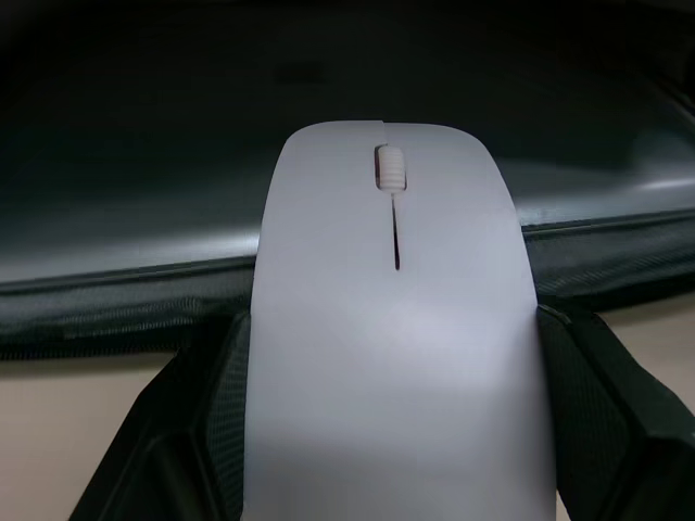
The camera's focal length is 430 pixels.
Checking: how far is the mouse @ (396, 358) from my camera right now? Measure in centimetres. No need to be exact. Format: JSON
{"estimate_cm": 8}
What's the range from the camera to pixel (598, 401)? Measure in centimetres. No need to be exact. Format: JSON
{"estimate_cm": 6}
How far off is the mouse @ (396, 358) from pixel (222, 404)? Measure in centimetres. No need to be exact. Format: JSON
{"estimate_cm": 3}
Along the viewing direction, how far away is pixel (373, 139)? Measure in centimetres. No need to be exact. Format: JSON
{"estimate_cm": 11}
